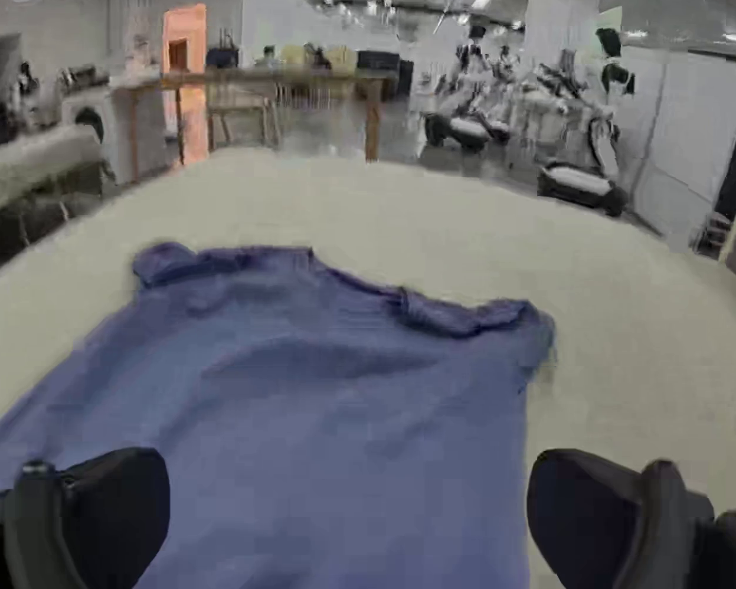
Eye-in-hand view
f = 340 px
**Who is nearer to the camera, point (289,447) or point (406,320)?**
point (289,447)

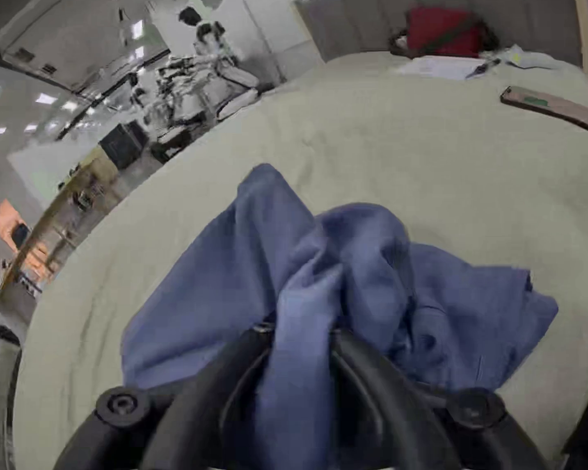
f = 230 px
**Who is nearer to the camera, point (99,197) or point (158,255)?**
point (158,255)

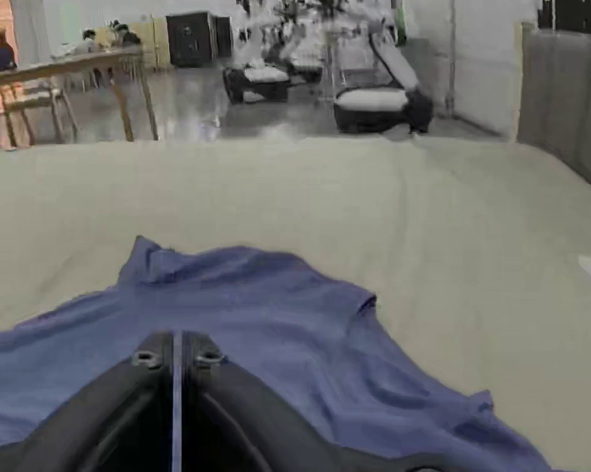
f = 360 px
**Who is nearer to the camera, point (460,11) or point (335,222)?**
point (335,222)

